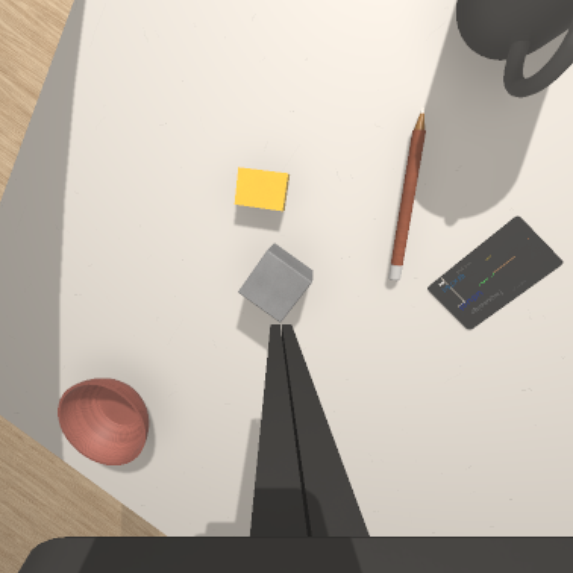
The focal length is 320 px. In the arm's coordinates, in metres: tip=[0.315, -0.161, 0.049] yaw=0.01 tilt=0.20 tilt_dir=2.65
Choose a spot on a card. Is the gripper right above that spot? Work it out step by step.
Card: pixel (494, 273)
Spot straight below the gripper: (292, 291)
Offset right in the picture ≈ 0.161 m
Offset up in the picture ≈ 0.010 m
Picture right, in the arm's axes = (cos(yaw), sin(yaw)) = (cos(0.01), sin(0.01)) = (1.000, 0.010)
Picture up, in the arm's axes = (-sin(yaw), cos(yaw)) = (-0.010, 1.000)
Move = offset right × picture right + offset up × picture up = 0.161 × (1.000, 0.010) + 0.010 × (-0.010, 1.000) = (0.161, 0.012) m
Target = tip + move = (0.315, -0.161) + (0.161, 0.012) = (0.476, -0.149) m
Distance to move = √(0.161² + 0.012²) = 0.161 m
Lined up (within 0.02 m)? 0.161 ≥ 0.02, so no
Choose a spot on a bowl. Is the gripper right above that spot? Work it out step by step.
Bowl: pixel (103, 420)
Spot straight below the gripper: (292, 291)
Offset right in the picture ≈ -0.219 m
Offset up in the picture ≈ -0.178 m
Picture right, in the arm's axes = (cos(yaw), sin(yaw)) = (cos(0.01), sin(0.01)) = (1.000, 0.010)
Picture up, in the arm's axes = (-sin(yaw), cos(yaw)) = (-0.010, 1.000)
Move = offset right × picture right + offset up × picture up = -0.219 × (1.000, 0.010) + (-0.178) × (-0.010, 1.000) = (-0.217, -0.180) m
Target = tip + move = (0.315, -0.161) + (-0.217, -0.180) = (0.098, -0.341) m
Distance to move = √((-0.217)² + (-0.180)²) = 0.282 m
Lined up (within 0.02 m)? 0.282 ≥ 0.02, so no
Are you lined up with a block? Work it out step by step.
Block: pixel (276, 282)
Spot straight below the gripper: (292, 291)
Offset right in the picture ≈ -0.014 m
Offset up in the picture ≈ 0.006 m
Picture right, in the arm's axes = (cos(yaw), sin(yaw)) = (cos(0.01), sin(0.01)) = (1.000, 0.010)
Picture up, in the arm's axes = (-sin(yaw), cos(yaw)) = (-0.010, 1.000)
Move = offset right × picture right + offset up × picture up = -0.014 × (1.000, 0.010) + 0.006 × (-0.010, 1.000) = (-0.014, 0.006) m
Target = tip + move = (0.315, -0.161) + (-0.014, 0.006) = (0.301, -0.155) m
Distance to move = √((-0.014)² + 0.006²) = 0.015 m
Lined up (within 0.02 m)? 0.015 < 0.02, so yes
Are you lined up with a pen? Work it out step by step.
Pen: pixel (408, 197)
Spot straight below the gripper: (292, 291)
Offset right in the picture ≈ 0.086 m
Offset up in the picture ≈ 0.071 m
Picture right, in the arm's axes = (cos(yaw), sin(yaw)) = (cos(0.01), sin(0.01)) = (1.000, 0.010)
Picture up, in the arm's axes = (-sin(yaw), cos(yaw)) = (-0.010, 1.000)
Move = offset right × picture right + offset up × picture up = 0.086 × (1.000, 0.010) + 0.071 × (-0.010, 1.000) = (0.085, 0.072) m
Target = tip + move = (0.315, -0.161) + (0.085, 0.072) = (0.400, -0.089) m
Distance to move = √(0.085² + 0.072²) = 0.111 m
Lined up (within 0.02 m)? 0.111 ≥ 0.02, so no
